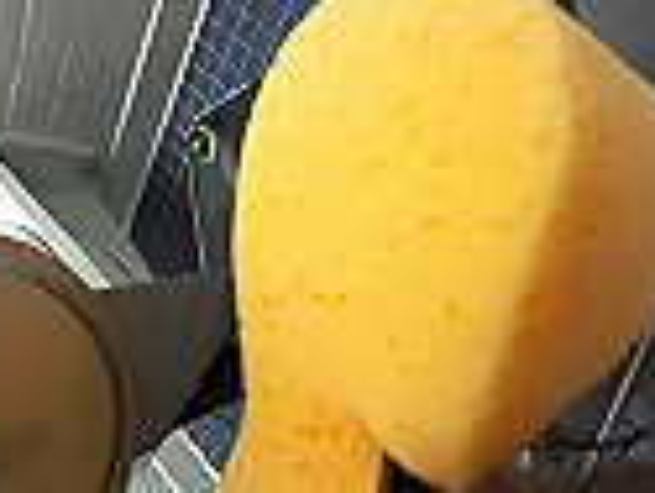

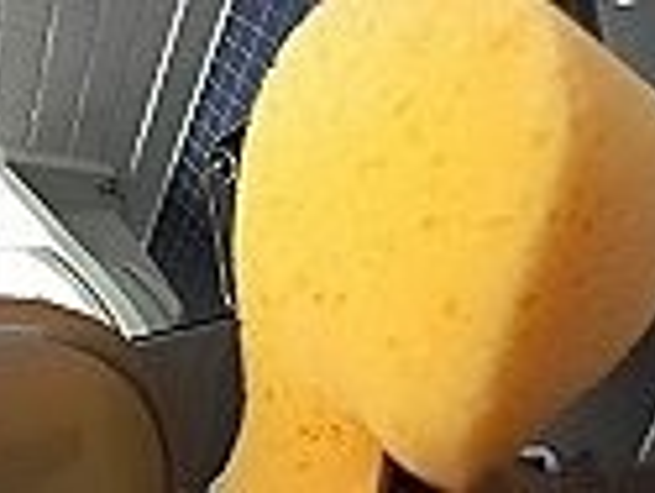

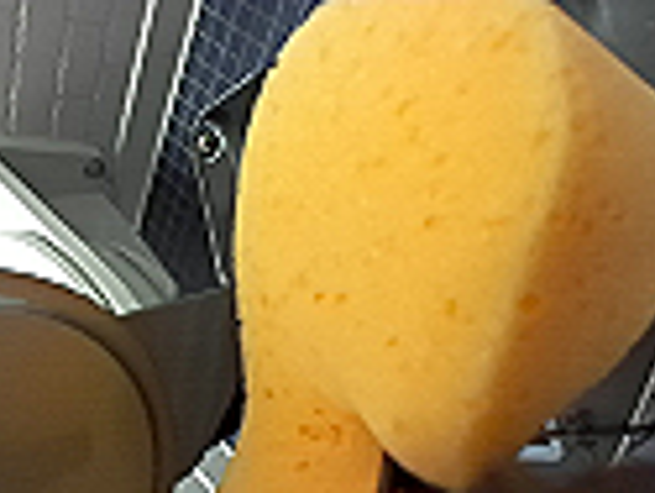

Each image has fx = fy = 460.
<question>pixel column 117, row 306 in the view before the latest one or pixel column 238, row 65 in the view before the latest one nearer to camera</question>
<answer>That's pixel column 117, row 306 in the view before the latest one.</answer>
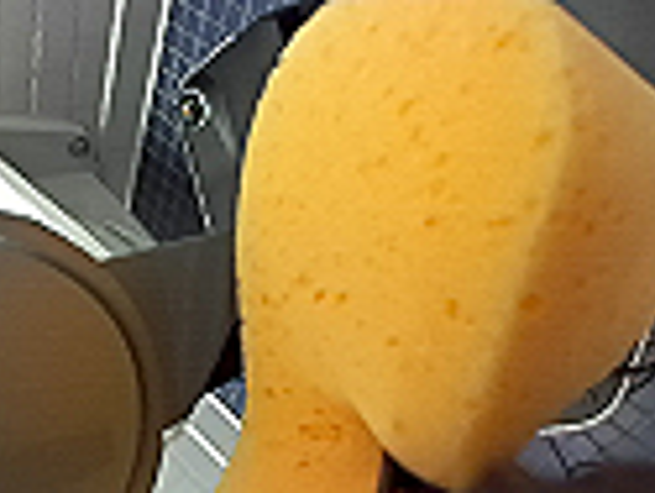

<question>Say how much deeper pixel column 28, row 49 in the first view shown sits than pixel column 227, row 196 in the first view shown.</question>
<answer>That's about 18.8cm.</answer>
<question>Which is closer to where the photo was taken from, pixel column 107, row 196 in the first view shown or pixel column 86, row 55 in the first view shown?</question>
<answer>Pixel column 86, row 55 in the first view shown is in front.</answer>
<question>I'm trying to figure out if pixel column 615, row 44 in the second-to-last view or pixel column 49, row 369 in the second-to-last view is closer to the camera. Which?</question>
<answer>Closer: pixel column 49, row 369 in the second-to-last view</answer>
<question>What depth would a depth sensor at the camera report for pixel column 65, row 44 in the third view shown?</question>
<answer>Close to 88.9cm.</answer>
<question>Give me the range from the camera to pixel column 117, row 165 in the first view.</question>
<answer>114.9cm, roughly.</answer>
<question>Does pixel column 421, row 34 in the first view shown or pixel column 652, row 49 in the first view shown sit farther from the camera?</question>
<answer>Pixel column 652, row 49 in the first view shown, it's more distant.</answer>
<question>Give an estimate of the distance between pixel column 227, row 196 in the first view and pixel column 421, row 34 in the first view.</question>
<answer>62.4cm</answer>
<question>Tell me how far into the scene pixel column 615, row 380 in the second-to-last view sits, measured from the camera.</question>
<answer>Estimated at 39.1cm.</answer>
